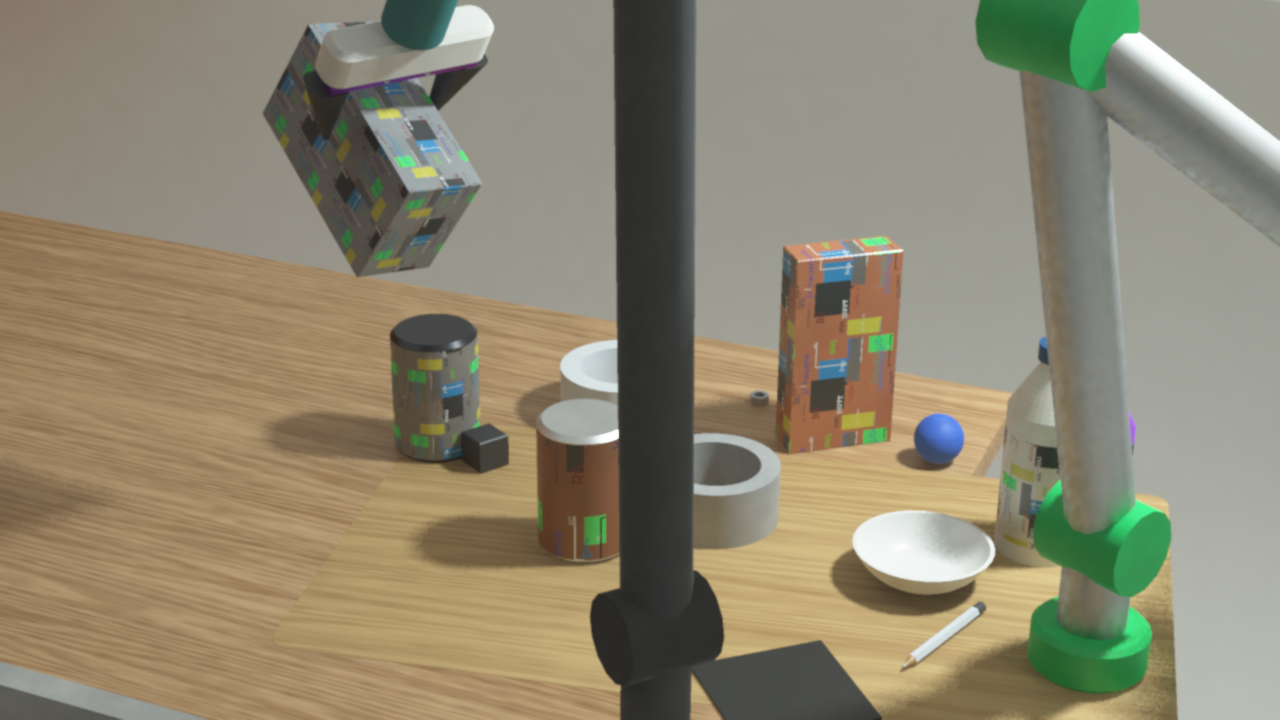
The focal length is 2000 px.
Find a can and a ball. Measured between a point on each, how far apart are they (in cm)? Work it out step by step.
Can: at (434, 385), depth ≈ 166.4 cm
Ball: at (938, 438), depth ≈ 168.0 cm
Difference in the image plane ≈ 42.4 cm
Depth difference = 168.0 - 166.4 = 1.6 cm
Total distance = √(difference in the image plane² + depth difference²) = √(42.4² + 1.6²) = 42.4 cm
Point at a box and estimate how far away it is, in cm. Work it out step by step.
Pixel: (374, 165)
Edges: (303, 184), (434, 106)
Size in pixels = √((434 - 303)² + (184 - 106)²) = 152 px
Real size ≈ 11.8 cm
Distance from the camera = focal length · real size / size in pixels = 2000 · 11.8 / 152 = 155.3 cm
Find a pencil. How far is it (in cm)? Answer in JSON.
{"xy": [945, 634], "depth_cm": 144.8}
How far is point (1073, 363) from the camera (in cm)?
127.4
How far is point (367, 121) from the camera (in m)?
1.450
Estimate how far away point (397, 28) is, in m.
1.385
